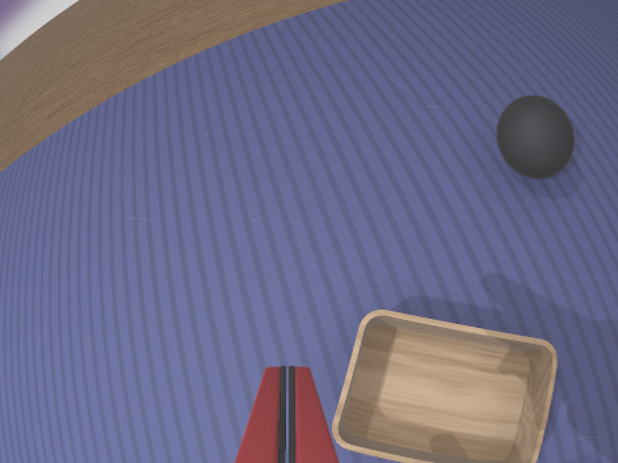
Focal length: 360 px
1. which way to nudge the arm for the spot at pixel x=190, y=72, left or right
left
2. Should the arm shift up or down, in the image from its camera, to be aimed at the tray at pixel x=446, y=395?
down
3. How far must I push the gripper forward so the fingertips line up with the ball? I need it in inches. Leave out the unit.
6
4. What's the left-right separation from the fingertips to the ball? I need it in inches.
7 right
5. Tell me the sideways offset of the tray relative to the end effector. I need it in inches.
4 right
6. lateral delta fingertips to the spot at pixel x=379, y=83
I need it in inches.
4 right
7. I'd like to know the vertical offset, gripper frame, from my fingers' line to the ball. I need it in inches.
2 up
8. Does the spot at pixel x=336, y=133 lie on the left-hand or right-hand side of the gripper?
right
